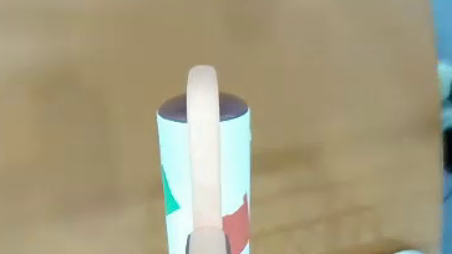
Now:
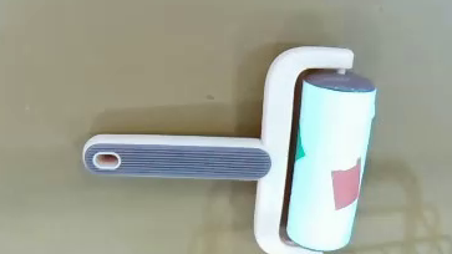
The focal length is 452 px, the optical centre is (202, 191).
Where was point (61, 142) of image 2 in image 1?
[29, 171]
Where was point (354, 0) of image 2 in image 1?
[230, 24]
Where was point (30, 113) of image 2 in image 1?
[3, 153]
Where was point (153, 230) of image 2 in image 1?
[110, 231]
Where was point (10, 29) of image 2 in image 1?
out of view
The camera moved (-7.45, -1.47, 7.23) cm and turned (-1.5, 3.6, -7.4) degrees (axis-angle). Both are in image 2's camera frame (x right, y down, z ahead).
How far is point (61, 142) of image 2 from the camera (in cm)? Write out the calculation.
Same point in image 1: (29, 171)
Lens distortion: too large to triangulate
Depth by eye: about 27.8 cm
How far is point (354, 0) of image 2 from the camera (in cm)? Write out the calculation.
Same point in image 1: (230, 24)
Lens distortion: too large to triangulate
Depth by eye: about 24.5 cm
